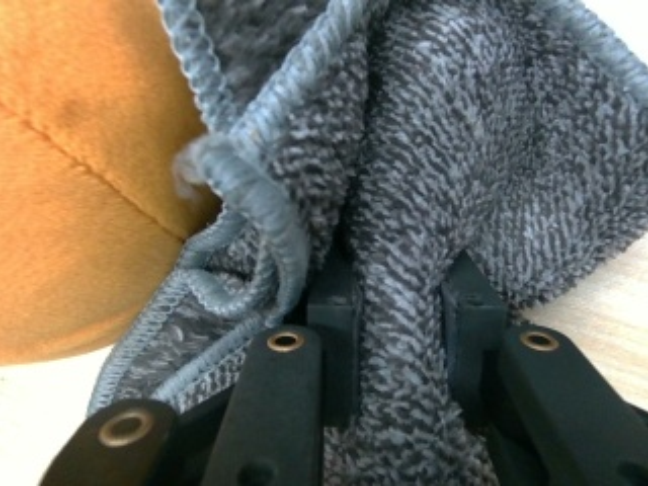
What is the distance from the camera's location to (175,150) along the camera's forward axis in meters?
0.105

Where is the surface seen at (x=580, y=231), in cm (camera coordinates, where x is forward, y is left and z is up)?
(9.0, -5.4, 0.2)

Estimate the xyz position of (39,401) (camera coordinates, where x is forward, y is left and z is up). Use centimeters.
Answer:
(15.2, 9.5, -5.3)

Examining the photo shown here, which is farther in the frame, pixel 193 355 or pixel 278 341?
pixel 193 355

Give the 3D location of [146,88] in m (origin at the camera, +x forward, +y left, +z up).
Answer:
(0.099, 0.039, 0.034)

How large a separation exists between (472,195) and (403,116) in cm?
2.1

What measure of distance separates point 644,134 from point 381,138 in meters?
0.051

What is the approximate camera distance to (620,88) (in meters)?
0.081

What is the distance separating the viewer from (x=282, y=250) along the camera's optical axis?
0.078 meters

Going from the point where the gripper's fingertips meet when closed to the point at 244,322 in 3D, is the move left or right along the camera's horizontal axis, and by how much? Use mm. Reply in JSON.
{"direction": "left", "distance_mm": 31}

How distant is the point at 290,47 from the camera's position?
80 mm

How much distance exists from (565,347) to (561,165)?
0.043m

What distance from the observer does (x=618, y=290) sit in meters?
0.119

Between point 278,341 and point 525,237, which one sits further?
point 525,237

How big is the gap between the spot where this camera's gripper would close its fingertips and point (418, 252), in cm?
3.0

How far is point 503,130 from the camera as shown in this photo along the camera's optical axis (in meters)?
0.089

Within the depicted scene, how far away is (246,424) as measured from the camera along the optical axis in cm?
5.5

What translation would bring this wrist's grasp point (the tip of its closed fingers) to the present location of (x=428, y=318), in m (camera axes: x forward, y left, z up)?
(-0.033, -0.004, -0.007)

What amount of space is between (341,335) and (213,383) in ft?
0.107

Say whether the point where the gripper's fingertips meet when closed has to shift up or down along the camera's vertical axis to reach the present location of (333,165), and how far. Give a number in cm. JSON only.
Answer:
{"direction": "up", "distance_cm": 2.0}

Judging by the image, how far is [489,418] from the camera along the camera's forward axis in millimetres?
74

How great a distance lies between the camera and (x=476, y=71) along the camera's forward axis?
0.272 ft

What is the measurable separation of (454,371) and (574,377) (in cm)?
2.1

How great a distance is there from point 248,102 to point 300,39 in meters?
0.015
